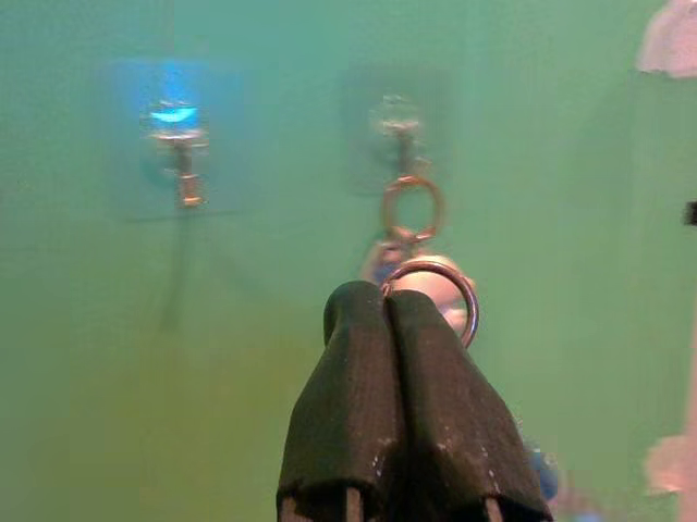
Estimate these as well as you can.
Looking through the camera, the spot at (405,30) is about 199 millimetres away.
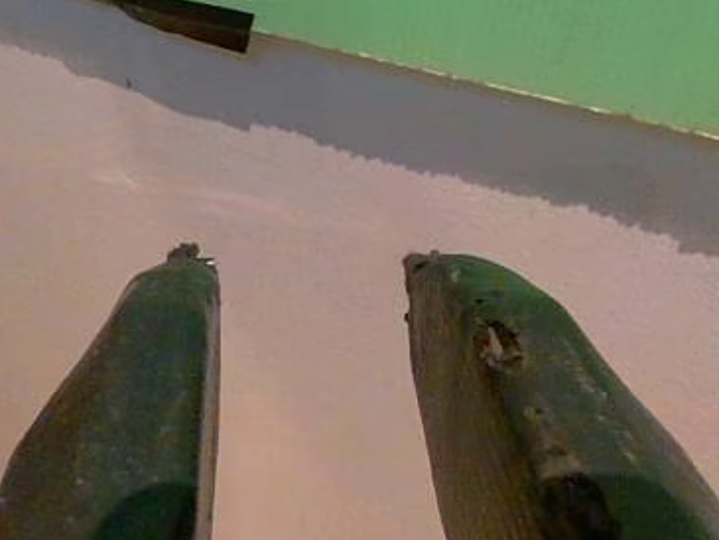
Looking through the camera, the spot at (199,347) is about 75 millimetres away.
